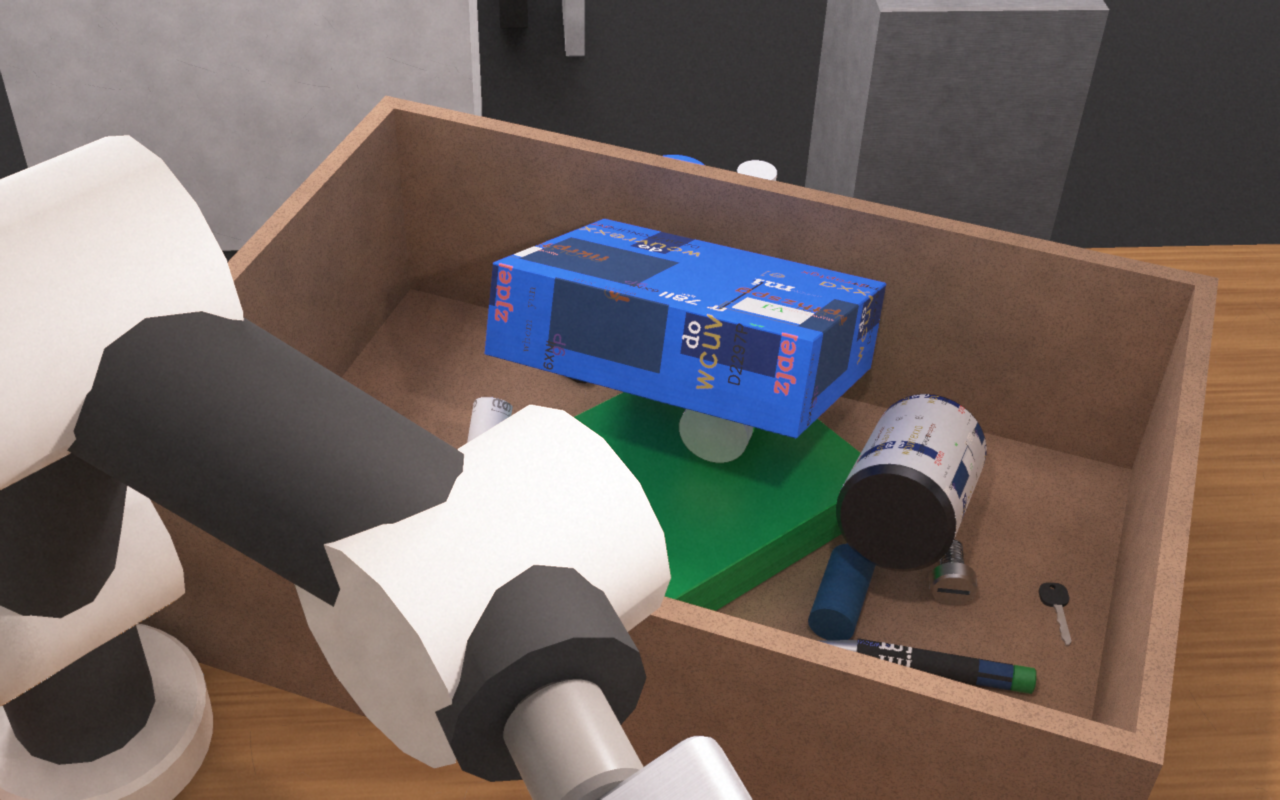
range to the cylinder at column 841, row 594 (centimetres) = 95.5
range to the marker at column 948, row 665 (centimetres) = 93.4
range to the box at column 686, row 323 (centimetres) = 88.6
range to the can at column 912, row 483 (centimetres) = 90.1
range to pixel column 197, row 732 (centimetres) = 86.8
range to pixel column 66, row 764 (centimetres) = 84.3
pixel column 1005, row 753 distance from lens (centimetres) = 73.5
